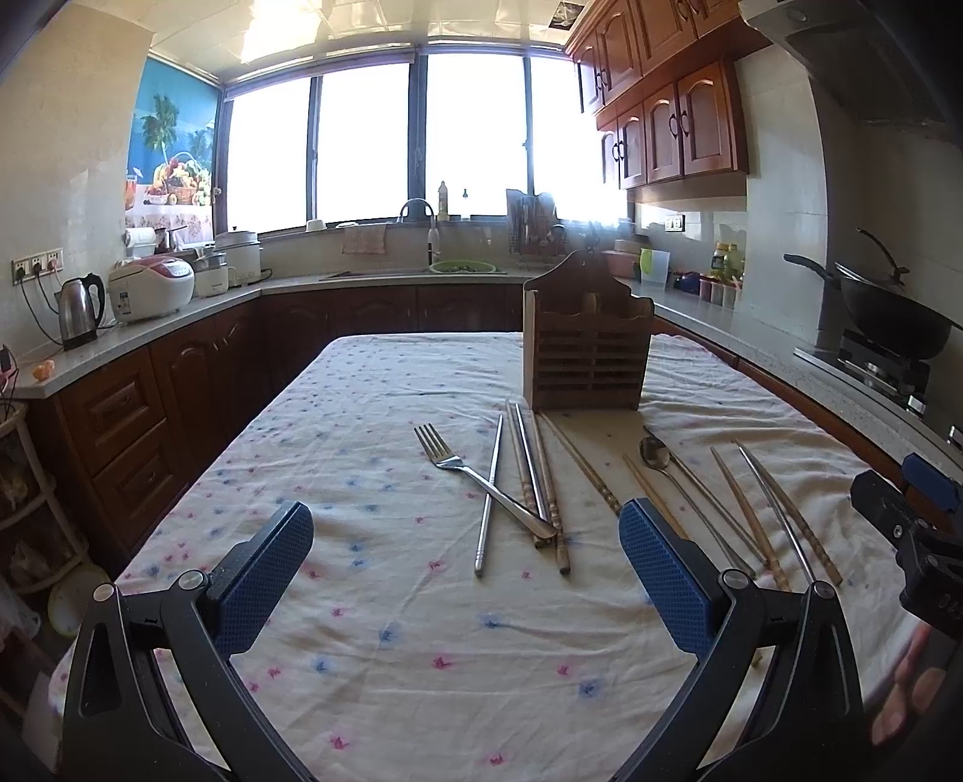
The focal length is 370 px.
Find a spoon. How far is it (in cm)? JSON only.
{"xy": [653, 452], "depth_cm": 31.1}
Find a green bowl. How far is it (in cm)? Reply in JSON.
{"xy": [463, 270], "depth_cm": 149.5}
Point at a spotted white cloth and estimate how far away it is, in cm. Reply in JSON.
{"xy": [392, 663], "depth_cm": 14.9}
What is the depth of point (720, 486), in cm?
27.3
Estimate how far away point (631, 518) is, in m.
0.101
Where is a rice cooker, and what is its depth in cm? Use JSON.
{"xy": [151, 286], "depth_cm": 84.0}
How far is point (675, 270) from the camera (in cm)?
156.7
